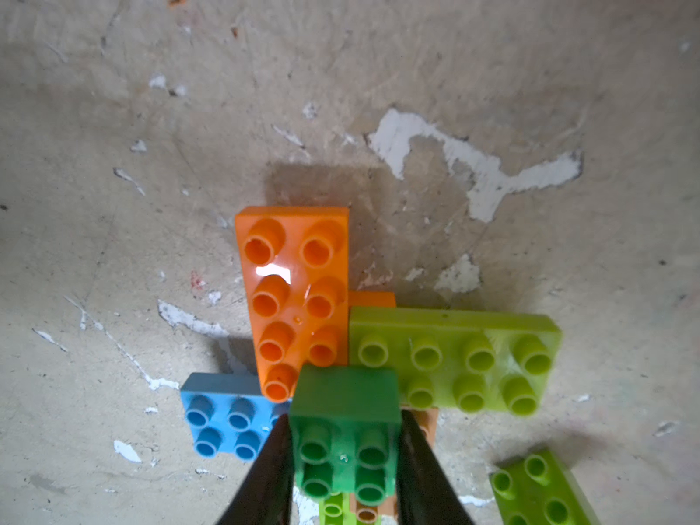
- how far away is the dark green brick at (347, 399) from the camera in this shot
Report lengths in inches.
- Somewhere near 3.4 in.
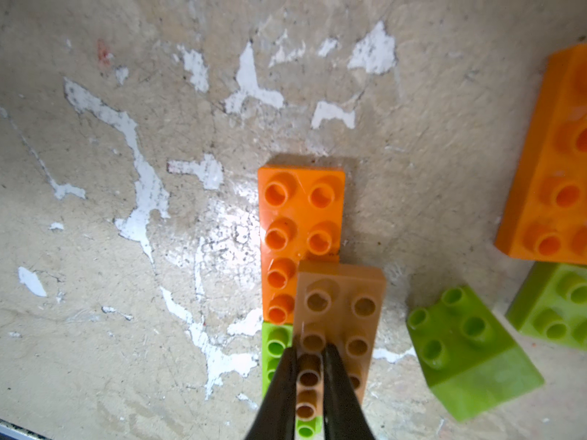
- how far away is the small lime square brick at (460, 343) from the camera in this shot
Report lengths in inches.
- Somewhere near 3.3 in.
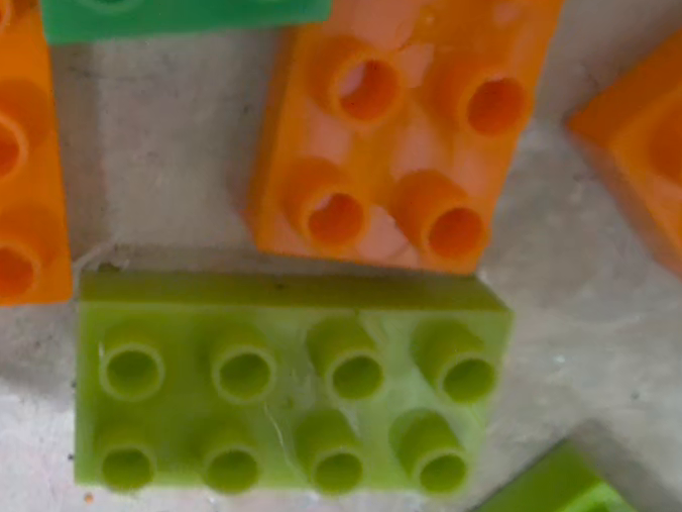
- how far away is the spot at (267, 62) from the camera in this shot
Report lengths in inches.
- Somewhere near 3.8 in.
